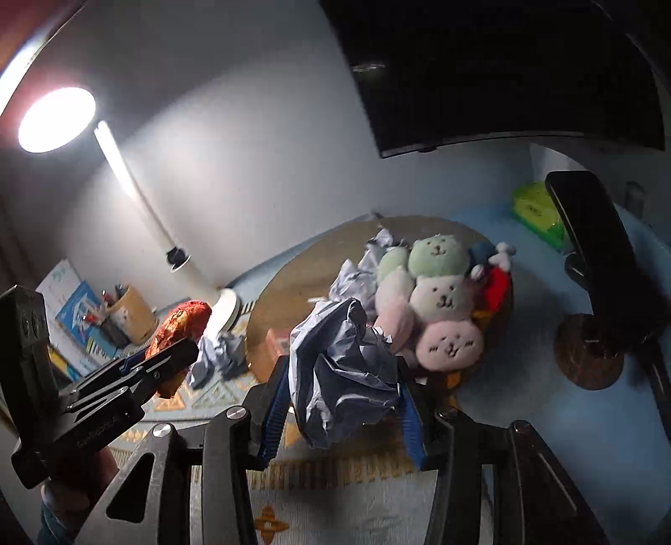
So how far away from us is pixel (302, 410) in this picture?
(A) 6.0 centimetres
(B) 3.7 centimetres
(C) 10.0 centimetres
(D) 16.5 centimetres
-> (C)
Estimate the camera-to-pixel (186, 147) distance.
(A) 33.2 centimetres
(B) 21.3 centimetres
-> (A)
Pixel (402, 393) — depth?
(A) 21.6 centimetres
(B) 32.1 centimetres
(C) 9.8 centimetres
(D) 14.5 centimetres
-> (C)
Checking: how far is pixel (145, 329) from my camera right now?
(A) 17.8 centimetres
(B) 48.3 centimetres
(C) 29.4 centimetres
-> (B)
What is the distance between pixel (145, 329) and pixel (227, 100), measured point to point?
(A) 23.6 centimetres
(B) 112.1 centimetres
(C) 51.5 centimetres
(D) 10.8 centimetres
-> (C)
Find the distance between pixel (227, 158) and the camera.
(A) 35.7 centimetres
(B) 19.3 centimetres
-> (A)
